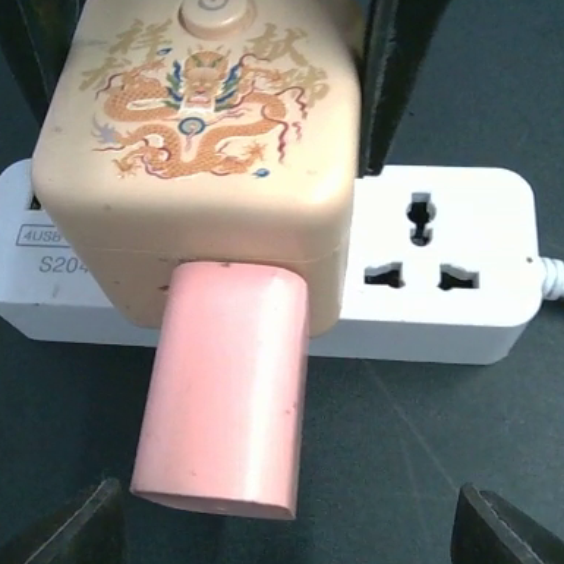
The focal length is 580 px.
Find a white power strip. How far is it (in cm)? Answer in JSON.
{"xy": [466, 268], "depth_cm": 15.2}
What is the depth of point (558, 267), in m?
0.17
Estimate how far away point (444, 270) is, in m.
0.15
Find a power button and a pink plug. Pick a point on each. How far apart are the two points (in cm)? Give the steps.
Power button: pixel (219, 12), depth ≈ 10.7 cm
Pink plug: pixel (221, 424), depth ≈ 9.4 cm
Offset in the image plane ≈ 7.5 cm
Depth offset = 10.7 − 9.4 = 1.3 cm
Distance = √(offset in the image plane² + depth offset²) = √(7.5² + 1.3²) = 7.6 cm
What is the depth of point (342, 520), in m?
0.16
